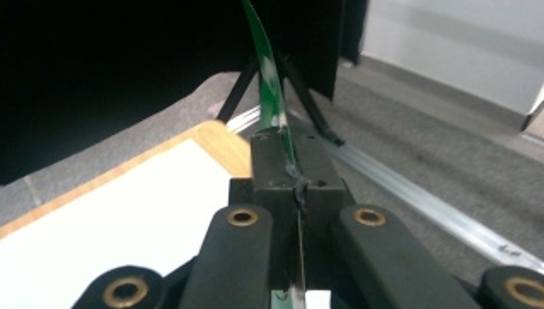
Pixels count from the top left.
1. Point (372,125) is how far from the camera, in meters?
About 1.548 m
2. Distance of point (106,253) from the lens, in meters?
About 0.391 m
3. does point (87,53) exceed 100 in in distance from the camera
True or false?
False
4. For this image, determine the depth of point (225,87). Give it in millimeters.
About 1788 mm
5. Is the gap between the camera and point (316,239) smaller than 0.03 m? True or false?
False
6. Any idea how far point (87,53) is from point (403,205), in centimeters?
About 115.6 cm
